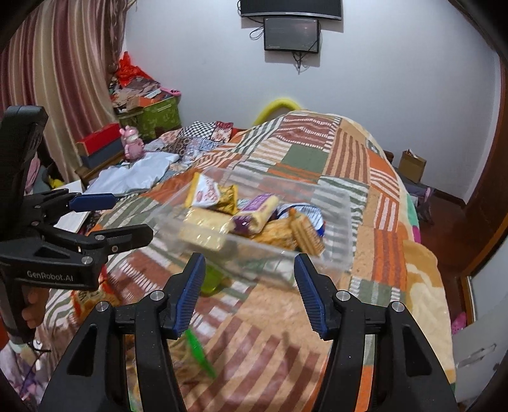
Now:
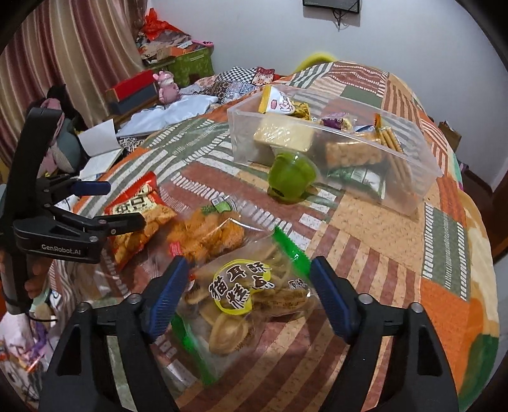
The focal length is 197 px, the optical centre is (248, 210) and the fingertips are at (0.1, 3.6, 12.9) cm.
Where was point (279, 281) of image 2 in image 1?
[179, 362]
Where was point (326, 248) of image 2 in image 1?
[228, 337]
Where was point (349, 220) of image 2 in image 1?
[255, 310]
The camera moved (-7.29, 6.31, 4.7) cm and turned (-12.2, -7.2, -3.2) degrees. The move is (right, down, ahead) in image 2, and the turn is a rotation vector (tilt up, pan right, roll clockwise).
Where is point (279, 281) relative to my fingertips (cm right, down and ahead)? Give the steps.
Same point in image 1: (179, 362)
Lens distortion: too large to triangulate
Depth by eye ~ 11.6 cm
Right of the camera ~ 2.0 cm
Down from the camera ~ 4.4 cm
Offset = (right, down, depth) - fingertips = (2.0, 4.4, 11.6) - (0.1, 3.6, 12.9) = (1.9, 0.8, -1.3) cm
Would closing now pinch that exact spot? yes
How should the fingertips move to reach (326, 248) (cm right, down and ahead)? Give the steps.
Same point in image 1: (228, 337)
Lens distortion: too large to triangulate
Depth by eye ~ 16.3 cm
Right of the camera ~ 7.0 cm
Down from the camera ~ 3.4 cm
Offset = (right, down, depth) - fingertips = (7.0, 3.4, 16.3) - (0.1, 3.6, 12.9) = (6.9, -0.2, 3.4) cm
Would closing now pinch that exact spot? no
